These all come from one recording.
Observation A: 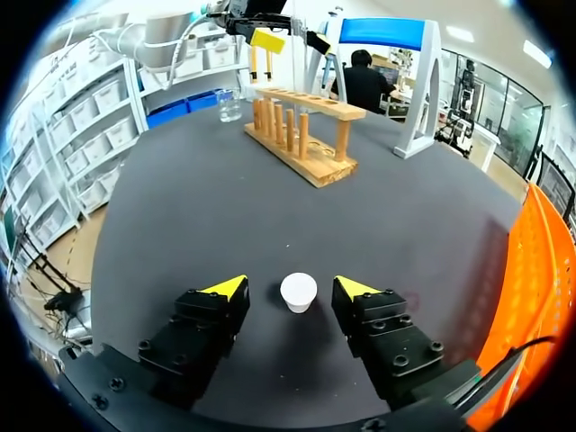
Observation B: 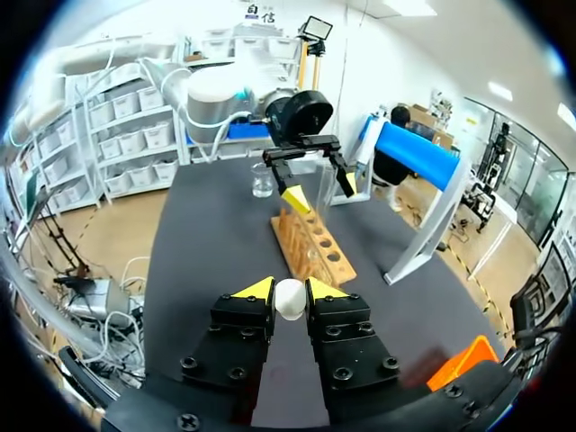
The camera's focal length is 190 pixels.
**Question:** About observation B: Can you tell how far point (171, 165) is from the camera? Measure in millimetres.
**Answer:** 1663mm

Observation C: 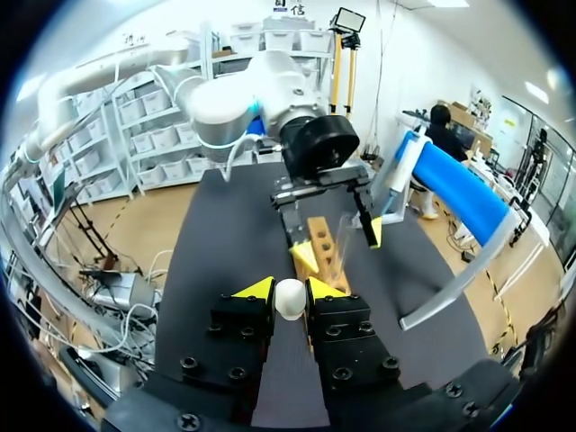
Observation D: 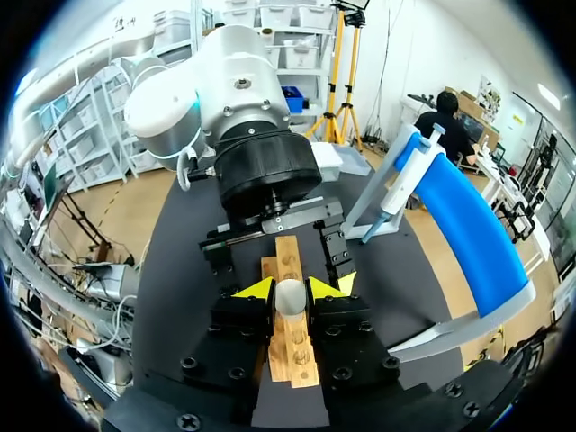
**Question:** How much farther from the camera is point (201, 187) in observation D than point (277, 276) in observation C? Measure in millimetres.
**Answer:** 160mm

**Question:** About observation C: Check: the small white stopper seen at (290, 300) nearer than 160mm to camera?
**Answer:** yes

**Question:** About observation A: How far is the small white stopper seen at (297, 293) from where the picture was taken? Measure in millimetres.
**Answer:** 104mm

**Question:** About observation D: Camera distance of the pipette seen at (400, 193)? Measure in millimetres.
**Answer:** 229mm

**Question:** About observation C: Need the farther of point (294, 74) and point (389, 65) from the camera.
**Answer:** point (389, 65)

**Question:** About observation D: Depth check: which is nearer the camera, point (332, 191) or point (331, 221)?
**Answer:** point (331, 221)

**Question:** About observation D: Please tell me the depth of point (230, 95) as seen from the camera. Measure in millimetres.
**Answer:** 142mm

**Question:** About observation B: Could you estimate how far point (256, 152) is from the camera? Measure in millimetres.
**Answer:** 2156mm

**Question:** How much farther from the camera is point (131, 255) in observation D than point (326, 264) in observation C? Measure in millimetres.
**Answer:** 841mm

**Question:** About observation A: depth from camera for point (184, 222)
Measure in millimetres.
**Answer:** 183mm

